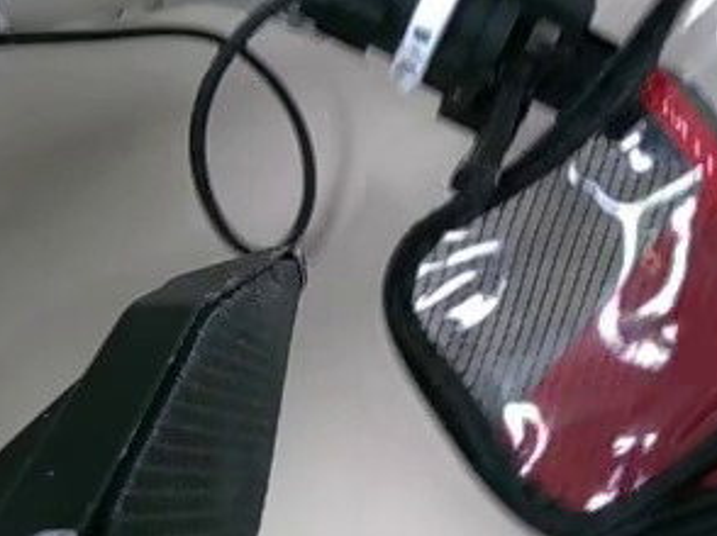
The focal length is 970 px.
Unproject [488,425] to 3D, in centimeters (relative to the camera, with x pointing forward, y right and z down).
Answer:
(31.2, 4.2, 5.0)

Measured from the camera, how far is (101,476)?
2.65 inches

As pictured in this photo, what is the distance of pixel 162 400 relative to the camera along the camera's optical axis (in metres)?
0.073

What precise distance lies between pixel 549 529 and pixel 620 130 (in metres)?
0.139

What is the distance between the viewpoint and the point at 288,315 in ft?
0.347

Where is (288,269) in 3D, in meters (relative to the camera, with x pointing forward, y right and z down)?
(0.105, -0.007, 0.000)

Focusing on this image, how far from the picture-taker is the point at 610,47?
1.051ft

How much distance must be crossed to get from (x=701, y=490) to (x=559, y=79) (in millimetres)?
141

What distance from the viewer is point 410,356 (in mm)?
334

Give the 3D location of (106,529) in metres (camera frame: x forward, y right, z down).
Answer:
(0.065, -0.016, 0.016)

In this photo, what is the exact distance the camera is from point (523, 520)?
300mm

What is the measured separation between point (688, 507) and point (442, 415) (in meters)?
0.083

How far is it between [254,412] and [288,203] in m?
0.308

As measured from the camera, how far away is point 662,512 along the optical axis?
0.966ft

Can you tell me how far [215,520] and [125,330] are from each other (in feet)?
0.055

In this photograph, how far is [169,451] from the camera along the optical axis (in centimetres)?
7.3

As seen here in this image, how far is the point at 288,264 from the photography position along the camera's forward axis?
10.5 cm

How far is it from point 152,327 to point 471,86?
24.8 centimetres
